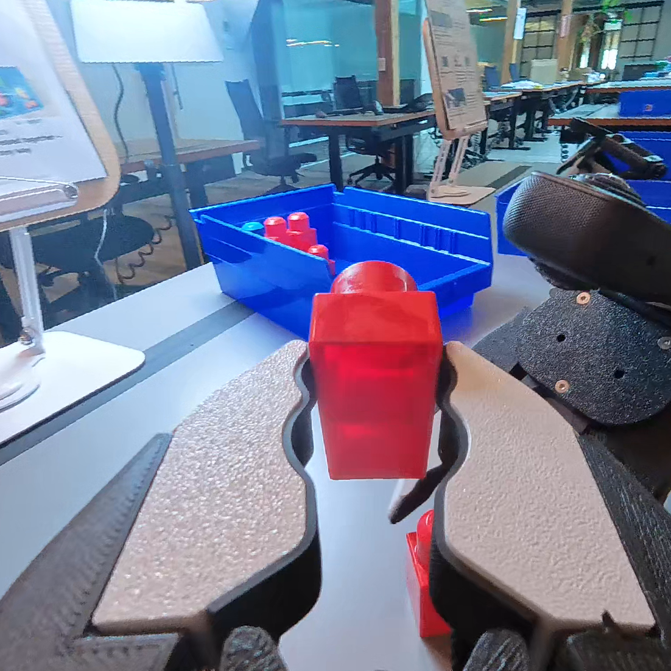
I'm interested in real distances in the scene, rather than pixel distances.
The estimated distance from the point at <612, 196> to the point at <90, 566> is 0.144 m.
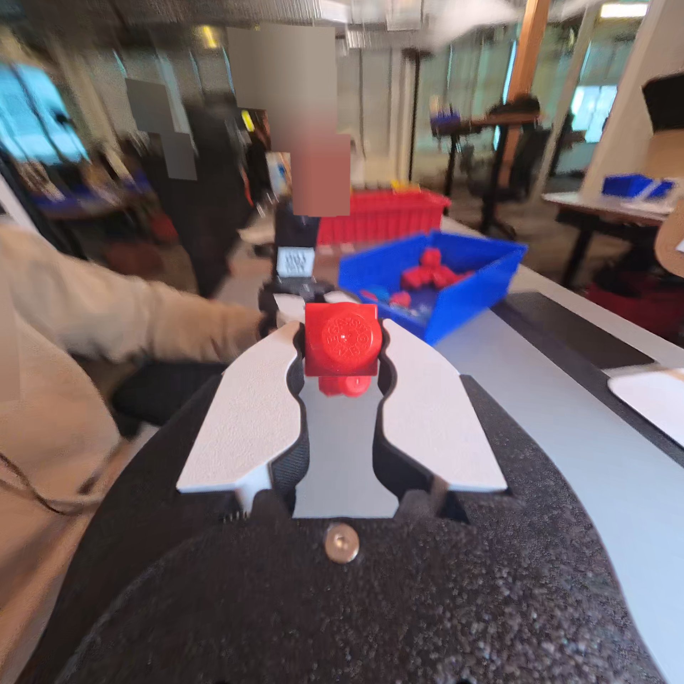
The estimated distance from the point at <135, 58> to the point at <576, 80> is 6.549 m.
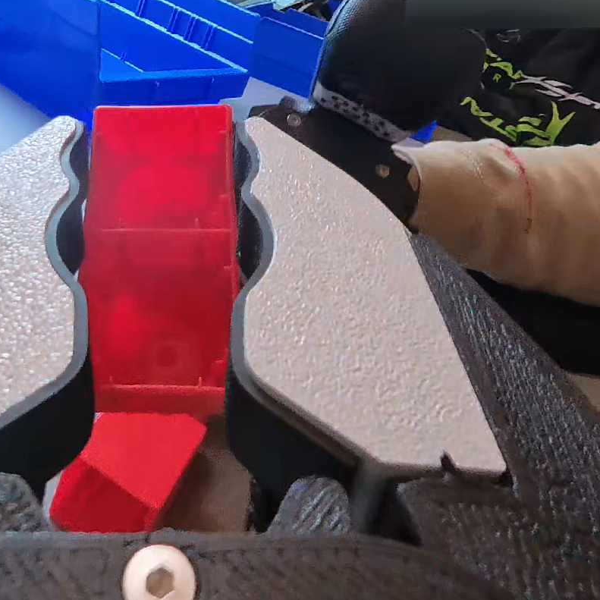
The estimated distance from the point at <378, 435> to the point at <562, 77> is 1.162 m.
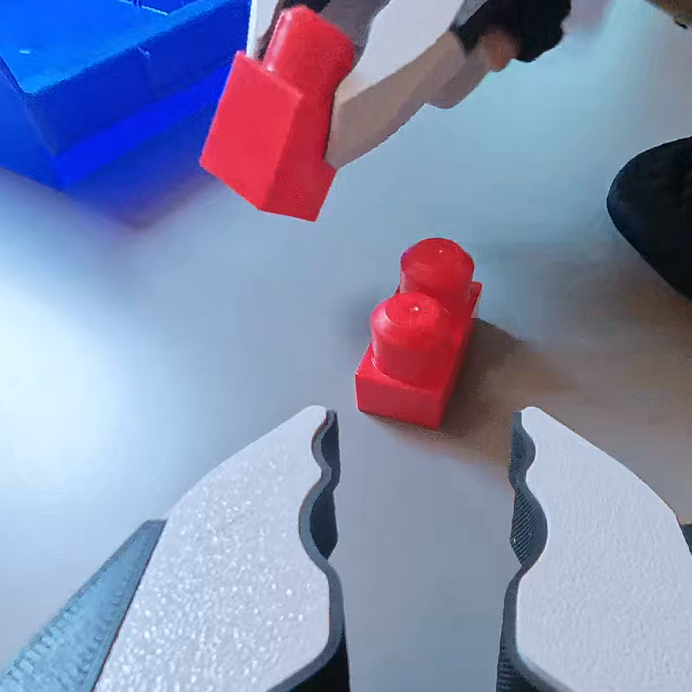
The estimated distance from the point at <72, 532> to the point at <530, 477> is 0.156 m.
